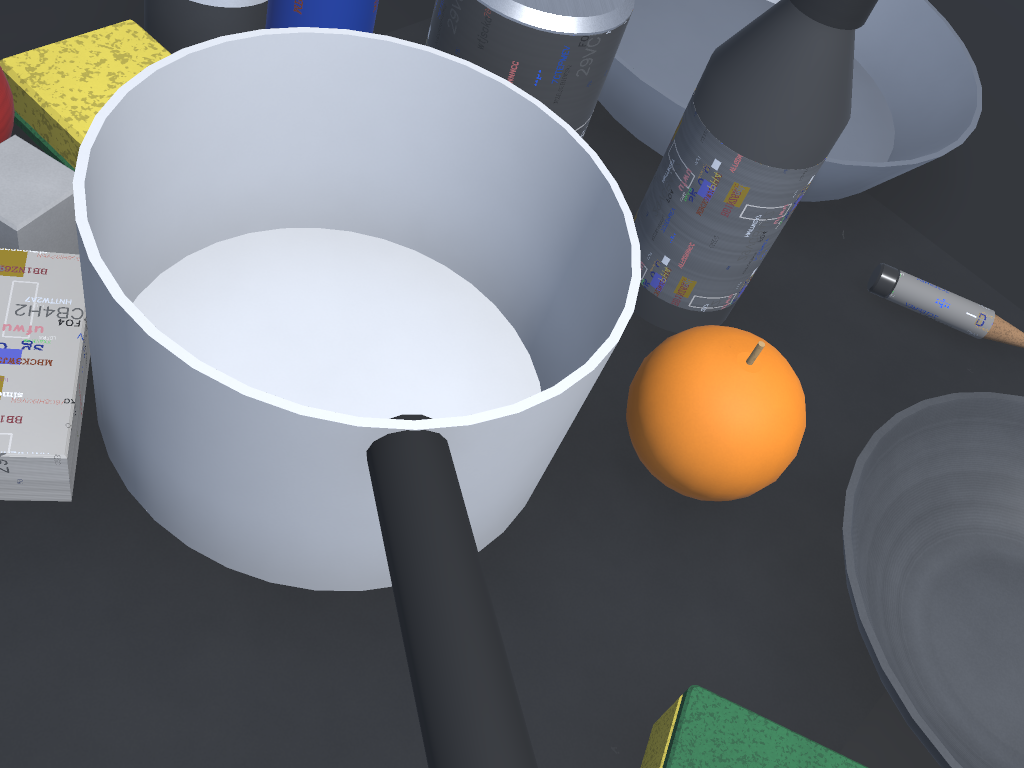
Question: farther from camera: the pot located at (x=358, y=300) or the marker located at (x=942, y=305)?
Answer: marker

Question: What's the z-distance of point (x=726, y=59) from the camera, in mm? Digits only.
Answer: 386

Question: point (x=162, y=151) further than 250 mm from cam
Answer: Yes

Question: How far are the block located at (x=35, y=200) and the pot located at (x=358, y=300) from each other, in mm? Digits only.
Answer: 120

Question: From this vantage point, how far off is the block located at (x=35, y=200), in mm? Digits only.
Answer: 369

